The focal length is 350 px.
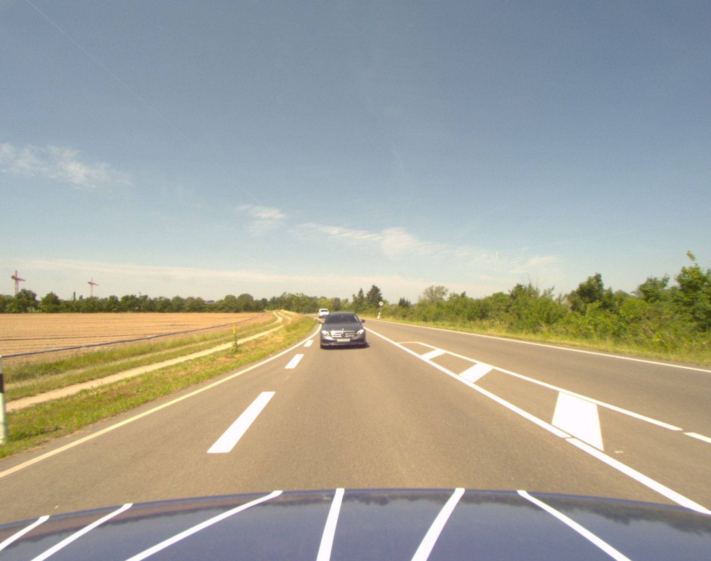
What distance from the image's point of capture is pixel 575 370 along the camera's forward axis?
8.96 meters

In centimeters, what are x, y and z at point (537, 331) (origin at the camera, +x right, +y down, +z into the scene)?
(1121, 325, 2227)

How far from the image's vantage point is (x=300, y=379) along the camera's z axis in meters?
8.46

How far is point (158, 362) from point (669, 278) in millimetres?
33133

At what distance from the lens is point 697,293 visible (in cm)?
2303

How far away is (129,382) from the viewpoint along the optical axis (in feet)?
31.0

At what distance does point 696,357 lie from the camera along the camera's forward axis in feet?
37.7

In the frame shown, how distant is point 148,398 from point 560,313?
74.5ft

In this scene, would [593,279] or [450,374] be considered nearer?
[450,374]

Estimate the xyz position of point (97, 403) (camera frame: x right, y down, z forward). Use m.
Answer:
(-4.91, 2.34, 6.32)

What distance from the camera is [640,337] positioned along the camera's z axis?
1604 cm

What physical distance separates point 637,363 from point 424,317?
32.7 meters

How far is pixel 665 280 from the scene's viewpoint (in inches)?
1054

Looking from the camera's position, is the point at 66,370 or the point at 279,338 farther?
the point at 279,338

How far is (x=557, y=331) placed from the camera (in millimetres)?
20497

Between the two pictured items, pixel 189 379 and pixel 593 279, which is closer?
pixel 189 379

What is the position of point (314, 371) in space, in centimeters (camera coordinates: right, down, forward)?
(-117, 253, 952)

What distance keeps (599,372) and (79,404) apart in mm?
11559

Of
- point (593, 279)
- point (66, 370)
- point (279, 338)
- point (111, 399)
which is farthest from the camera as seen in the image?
point (593, 279)

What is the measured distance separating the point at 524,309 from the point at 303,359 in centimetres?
1764

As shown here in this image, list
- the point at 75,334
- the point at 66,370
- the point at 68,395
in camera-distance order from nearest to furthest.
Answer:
the point at 68,395
the point at 66,370
the point at 75,334

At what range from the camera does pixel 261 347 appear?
1679 centimetres

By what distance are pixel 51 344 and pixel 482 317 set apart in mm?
29941
